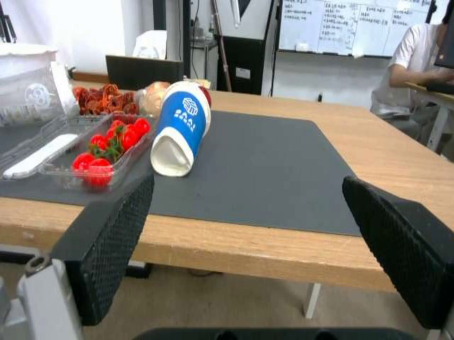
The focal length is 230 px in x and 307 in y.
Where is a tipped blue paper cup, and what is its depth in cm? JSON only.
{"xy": [182, 127], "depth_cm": 32.2}
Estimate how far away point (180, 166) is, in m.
0.325
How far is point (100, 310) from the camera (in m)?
0.069
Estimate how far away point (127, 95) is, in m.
0.578
